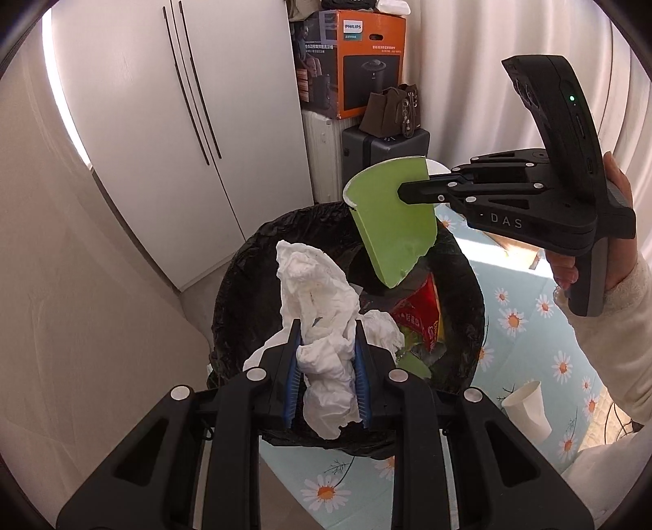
**Question:** what is distance between the spot at (x=287, y=162) and the spot at (x=505, y=176)
(Unit: centimetres) Just the number.
**Answer:** 126.1

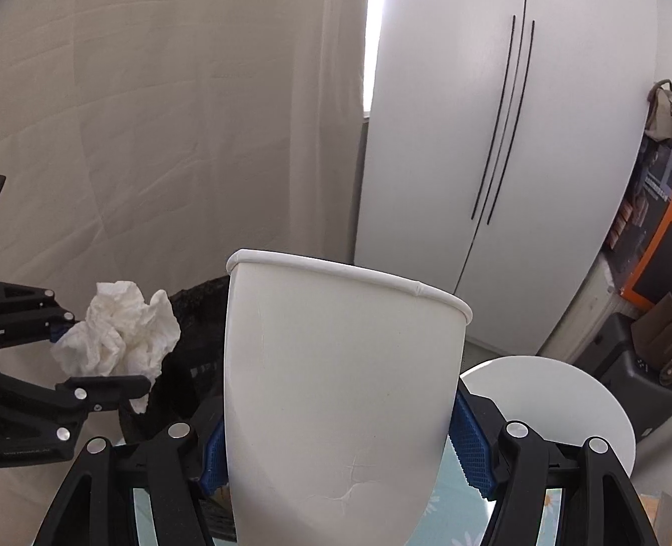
**Question:** what is distance between the spot at (x=341, y=223) and the spot at (x=345, y=495)
(Unit: centimetres) Just the number.
**Answer:** 118.6

